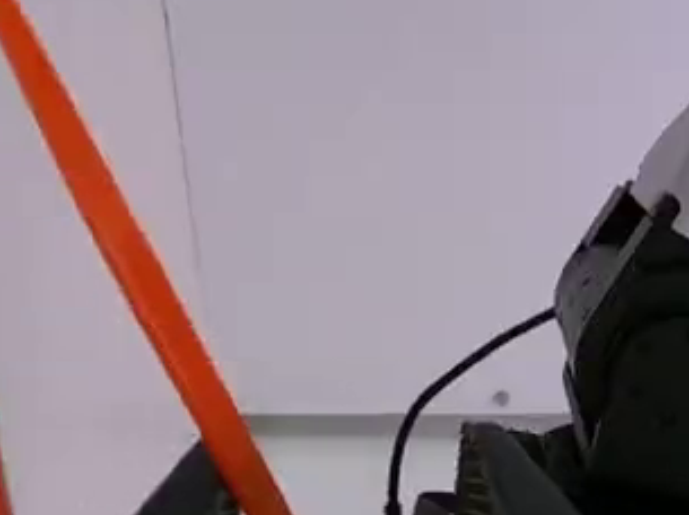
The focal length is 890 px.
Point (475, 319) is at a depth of 35.5 in.
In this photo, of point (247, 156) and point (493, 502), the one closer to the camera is point (493, 502).
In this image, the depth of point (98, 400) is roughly 26.5 in.
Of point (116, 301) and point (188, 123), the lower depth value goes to point (116, 301).
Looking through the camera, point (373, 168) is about 33.2 in away.
